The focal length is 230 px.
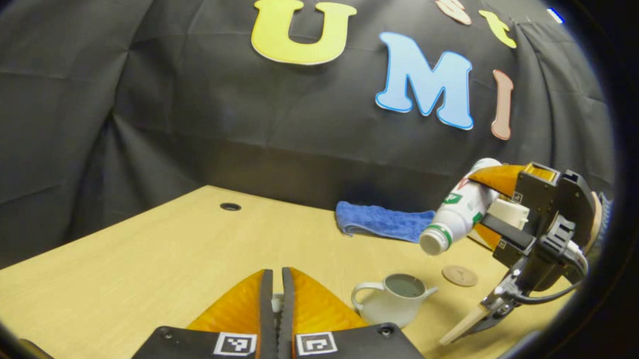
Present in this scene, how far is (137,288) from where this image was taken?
172mm

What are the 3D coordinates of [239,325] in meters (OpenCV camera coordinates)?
(-0.026, 0.064, 0.065)

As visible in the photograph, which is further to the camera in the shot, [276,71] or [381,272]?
[276,71]

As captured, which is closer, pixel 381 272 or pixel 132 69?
pixel 381 272

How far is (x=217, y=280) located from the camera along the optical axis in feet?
0.841

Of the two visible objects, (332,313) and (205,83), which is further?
(205,83)

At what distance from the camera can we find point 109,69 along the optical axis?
429 mm

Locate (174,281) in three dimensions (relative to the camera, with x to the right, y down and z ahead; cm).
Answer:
(-17.5, 15.4, 21.7)

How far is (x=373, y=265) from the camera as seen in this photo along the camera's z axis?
1.357ft

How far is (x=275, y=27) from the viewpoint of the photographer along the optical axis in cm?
59.3

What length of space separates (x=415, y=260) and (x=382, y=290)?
0.906 ft

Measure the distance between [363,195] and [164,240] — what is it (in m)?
0.577

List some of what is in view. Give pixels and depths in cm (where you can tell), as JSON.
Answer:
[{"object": "bottle", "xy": [452, 210]}, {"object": "open teapot", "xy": [394, 299], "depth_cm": 21.7}, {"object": "blue cloth", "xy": [382, 222], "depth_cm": 61.4}, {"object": "table", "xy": [136, 274], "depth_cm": 19.4}, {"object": "coaster", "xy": [460, 275]}]

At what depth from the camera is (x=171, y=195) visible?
0.676 metres

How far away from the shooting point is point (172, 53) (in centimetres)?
54.1

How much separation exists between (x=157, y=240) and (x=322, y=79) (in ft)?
2.144

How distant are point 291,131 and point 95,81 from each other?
2.352 ft

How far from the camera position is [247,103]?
24.90 inches
